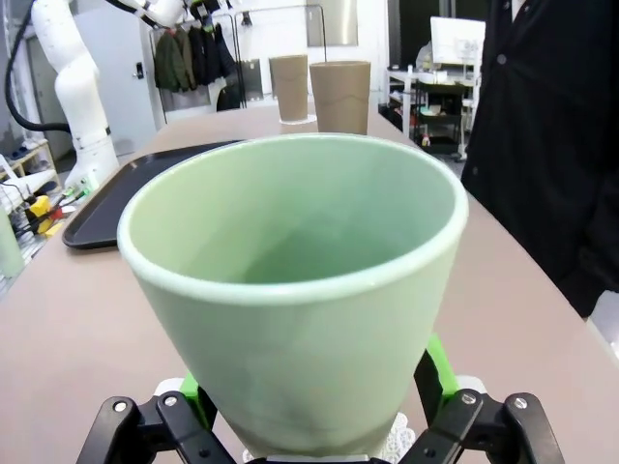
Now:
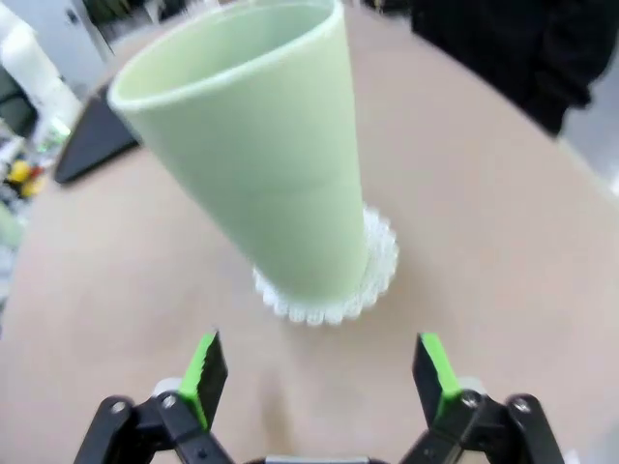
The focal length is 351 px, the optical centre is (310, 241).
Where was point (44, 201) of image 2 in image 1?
[46, 259]
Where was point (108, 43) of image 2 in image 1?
[165, 111]
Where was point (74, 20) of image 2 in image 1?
[140, 76]
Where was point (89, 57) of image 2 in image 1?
[143, 117]
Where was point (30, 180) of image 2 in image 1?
[47, 220]
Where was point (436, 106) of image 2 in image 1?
[485, 287]
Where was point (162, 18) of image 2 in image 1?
[220, 104]
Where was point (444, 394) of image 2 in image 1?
on the gripper
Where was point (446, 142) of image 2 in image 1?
[490, 334]
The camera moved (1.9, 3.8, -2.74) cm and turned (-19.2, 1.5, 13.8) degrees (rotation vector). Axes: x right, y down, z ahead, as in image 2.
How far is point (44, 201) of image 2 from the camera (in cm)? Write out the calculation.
In image 1: (46, 259)
Lens distortion: too large to triangulate
Depth by eye ≈ 39.4 cm
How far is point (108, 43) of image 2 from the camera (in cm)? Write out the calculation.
In image 1: (165, 111)
Lens distortion: too large to triangulate
Depth by eye ≈ 324.1 cm
